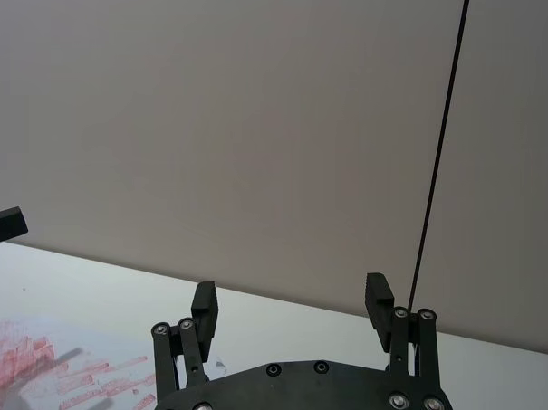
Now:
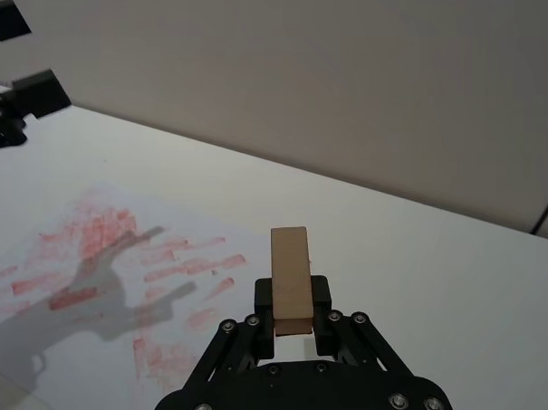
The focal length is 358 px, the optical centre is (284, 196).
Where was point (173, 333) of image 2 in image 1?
out of view
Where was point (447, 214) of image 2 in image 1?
[342, 318]
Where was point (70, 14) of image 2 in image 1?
[9, 160]
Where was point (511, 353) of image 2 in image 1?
out of view
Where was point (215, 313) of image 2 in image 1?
out of view
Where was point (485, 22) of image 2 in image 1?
[343, 173]
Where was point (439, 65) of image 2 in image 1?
[319, 201]
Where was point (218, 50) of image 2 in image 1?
[147, 191]
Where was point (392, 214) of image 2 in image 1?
[298, 321]
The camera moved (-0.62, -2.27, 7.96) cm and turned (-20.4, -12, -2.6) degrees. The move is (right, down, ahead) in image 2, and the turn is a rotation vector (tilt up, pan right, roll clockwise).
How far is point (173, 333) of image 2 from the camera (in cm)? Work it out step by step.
Same point in image 1: out of view, so can't triangulate
Depth ≈ 29.8 cm
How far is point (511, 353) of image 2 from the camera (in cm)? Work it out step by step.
Same point in image 1: out of view, so can't triangulate
Depth ≈ 27.8 cm
